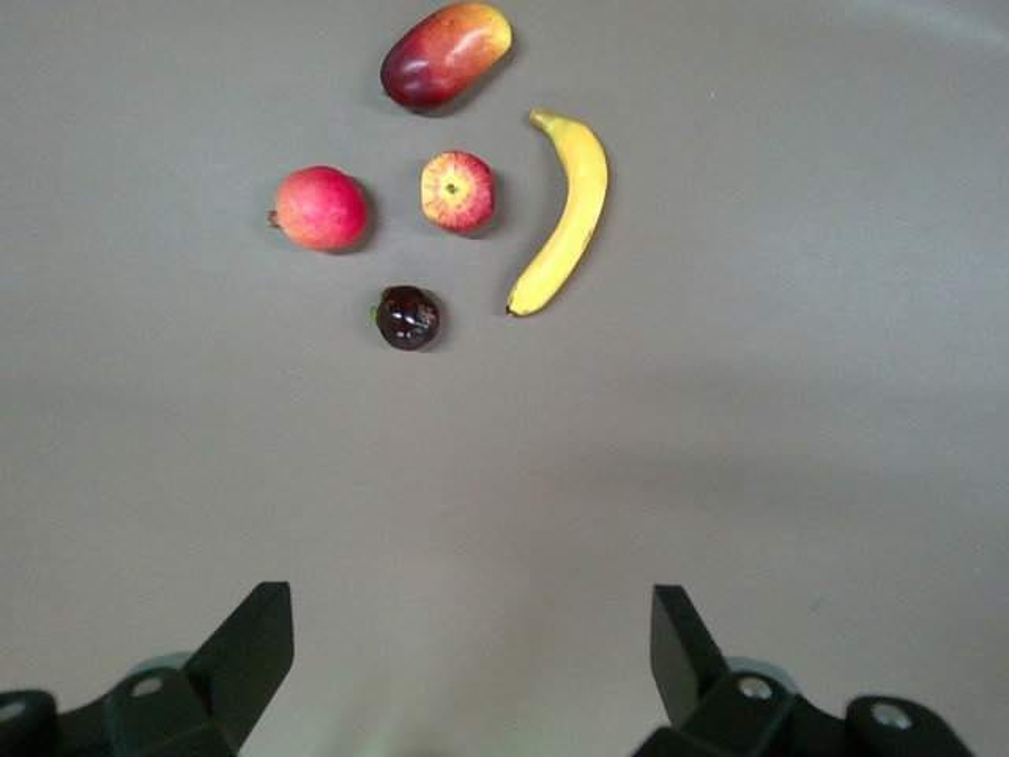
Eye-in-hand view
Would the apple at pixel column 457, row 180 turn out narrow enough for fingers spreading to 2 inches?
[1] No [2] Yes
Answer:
1
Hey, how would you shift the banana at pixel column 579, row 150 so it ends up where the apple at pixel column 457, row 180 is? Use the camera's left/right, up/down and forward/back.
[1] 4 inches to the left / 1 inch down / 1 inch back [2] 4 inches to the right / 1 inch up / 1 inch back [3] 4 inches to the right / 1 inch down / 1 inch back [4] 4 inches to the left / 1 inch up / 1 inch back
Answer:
1
